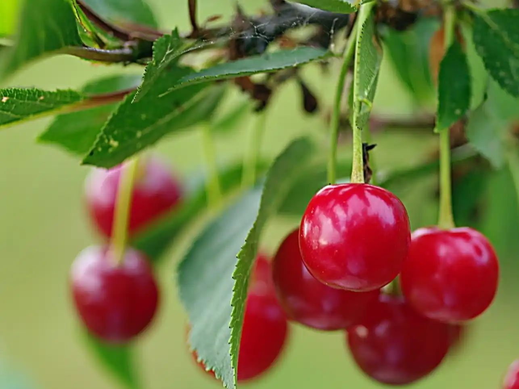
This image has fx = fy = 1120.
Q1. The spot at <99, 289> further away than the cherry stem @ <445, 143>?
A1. Yes.

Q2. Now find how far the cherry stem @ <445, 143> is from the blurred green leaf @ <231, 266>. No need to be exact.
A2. 46mm.

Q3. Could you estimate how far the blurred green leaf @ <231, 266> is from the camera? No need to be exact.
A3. 206mm.

